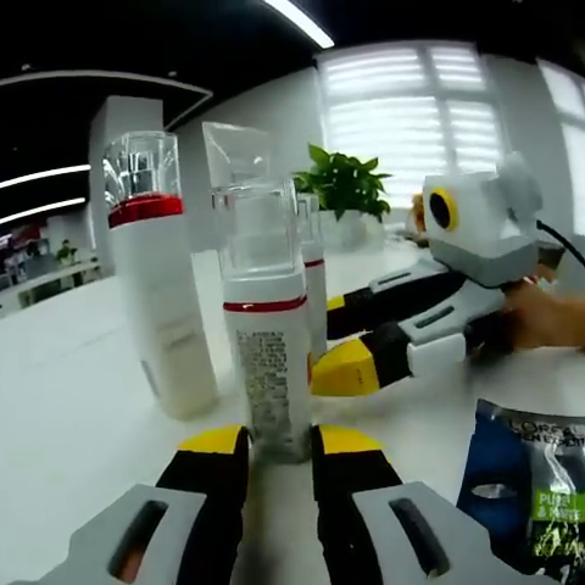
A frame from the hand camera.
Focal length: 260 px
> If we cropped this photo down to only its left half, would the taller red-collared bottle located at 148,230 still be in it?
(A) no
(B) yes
(B)
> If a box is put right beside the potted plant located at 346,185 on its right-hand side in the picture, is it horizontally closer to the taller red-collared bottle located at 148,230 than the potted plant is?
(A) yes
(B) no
(B)
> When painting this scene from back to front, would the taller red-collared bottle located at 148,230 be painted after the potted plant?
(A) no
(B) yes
(B)
